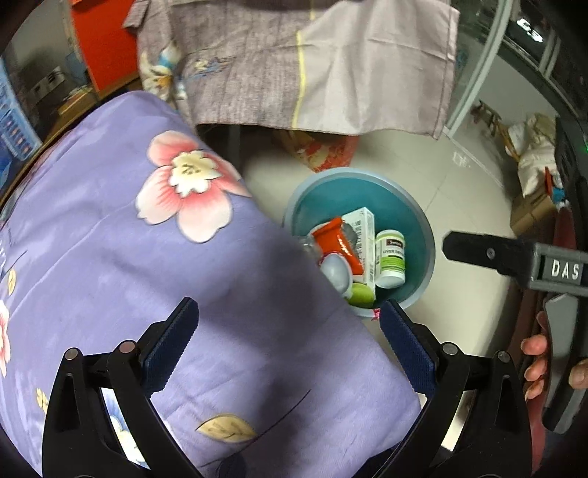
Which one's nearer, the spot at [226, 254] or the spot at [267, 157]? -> The spot at [226, 254]
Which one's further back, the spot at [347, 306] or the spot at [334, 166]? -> The spot at [334, 166]
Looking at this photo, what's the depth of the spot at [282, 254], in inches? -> 8.1 inches
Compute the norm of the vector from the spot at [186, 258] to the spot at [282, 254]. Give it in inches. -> 3.6 inches
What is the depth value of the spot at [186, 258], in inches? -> 8.0 inches
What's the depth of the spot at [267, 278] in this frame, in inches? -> 7.6 inches
